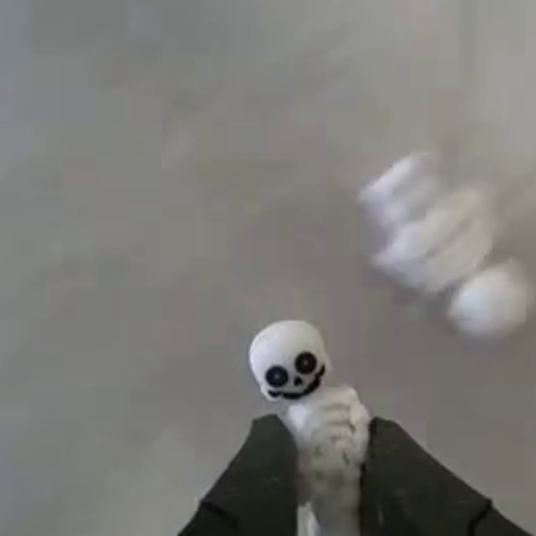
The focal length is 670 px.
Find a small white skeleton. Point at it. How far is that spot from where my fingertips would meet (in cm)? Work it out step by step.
Where the fingertips would meet: at (329, 452), depth ≈ 11.0 cm
Small white skeleton: at (328, 419), depth ≈ 10.2 cm
Ahead = object depth - fingertip depth = 10.2 - 11.0 = -0.8 cm
Right of the fingertips ≈ -0.1 cm
Down from the fingertips ≈ -0.6 cm
Straight-line distance = √(ahead² + right² + down²) = √((-0.8)² + (-0.1)² + (-0.6)²) = 1.0 cm
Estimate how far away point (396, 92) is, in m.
0.117
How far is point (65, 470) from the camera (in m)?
0.132
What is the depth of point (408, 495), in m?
0.080
